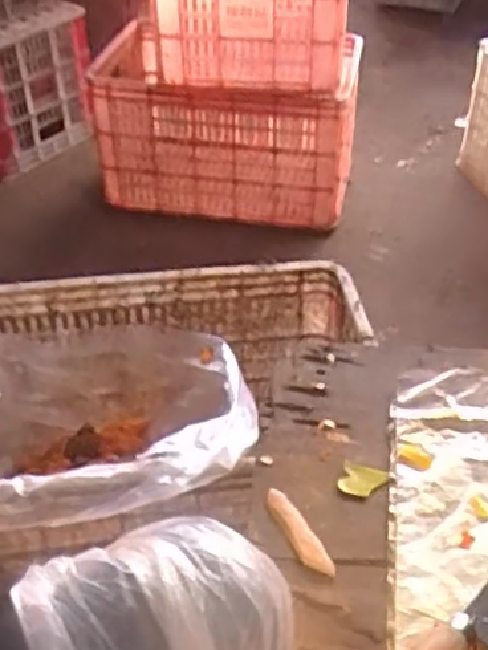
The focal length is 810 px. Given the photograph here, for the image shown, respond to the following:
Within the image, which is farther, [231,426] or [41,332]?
[41,332]

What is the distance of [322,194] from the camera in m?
1.579

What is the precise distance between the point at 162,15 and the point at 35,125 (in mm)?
533

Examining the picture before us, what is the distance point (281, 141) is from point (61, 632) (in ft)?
3.919

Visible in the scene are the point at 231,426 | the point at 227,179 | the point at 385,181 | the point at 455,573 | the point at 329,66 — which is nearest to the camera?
the point at 455,573

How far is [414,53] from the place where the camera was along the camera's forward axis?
7.395 ft

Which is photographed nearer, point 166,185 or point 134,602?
point 134,602

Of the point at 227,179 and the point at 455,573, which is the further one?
the point at 227,179

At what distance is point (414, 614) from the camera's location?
58.6cm

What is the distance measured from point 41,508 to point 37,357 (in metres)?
0.330

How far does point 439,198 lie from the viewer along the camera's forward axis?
178.7 centimetres

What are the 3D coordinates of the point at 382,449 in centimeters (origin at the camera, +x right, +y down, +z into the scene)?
(12.2, 10.9, 71.0)

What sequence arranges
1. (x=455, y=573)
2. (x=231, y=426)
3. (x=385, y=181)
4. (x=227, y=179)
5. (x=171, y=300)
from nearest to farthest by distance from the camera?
(x=455, y=573) → (x=231, y=426) → (x=171, y=300) → (x=227, y=179) → (x=385, y=181)

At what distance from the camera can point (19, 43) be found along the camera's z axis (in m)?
1.726

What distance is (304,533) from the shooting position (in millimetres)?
642

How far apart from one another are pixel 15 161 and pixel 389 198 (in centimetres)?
83.1

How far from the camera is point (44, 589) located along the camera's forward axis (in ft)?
1.565

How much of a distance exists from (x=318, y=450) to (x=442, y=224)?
115.4 cm

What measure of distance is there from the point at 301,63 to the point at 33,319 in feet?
2.193

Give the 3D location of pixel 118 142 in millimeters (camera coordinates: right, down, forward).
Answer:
(-241, -352, 1605)

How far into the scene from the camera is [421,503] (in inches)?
26.05

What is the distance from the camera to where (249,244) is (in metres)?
1.679

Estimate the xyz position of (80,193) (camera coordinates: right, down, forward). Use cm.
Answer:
(-35.0, -28.2, 178.3)
